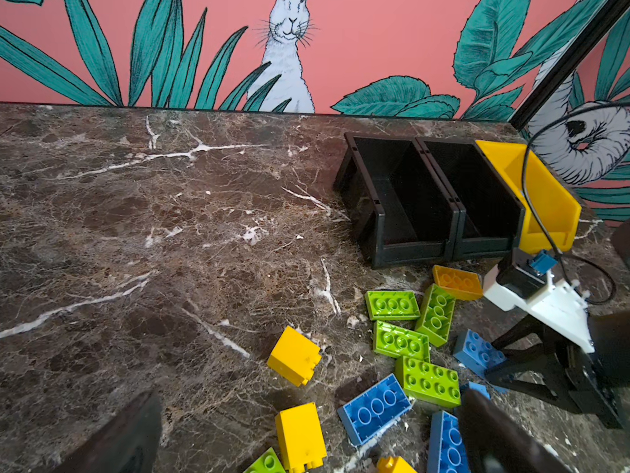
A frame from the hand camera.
With respect to the fingertips, the green lego at x=428, y=382 shows up on the right side of the frame.
To get the green lego at x=428, y=382 to the position of the yellow studded plastic brick at x=295, y=357, move it in camera terms 137 millimeters to the left, 35 millimeters up and 29 millimeters back.
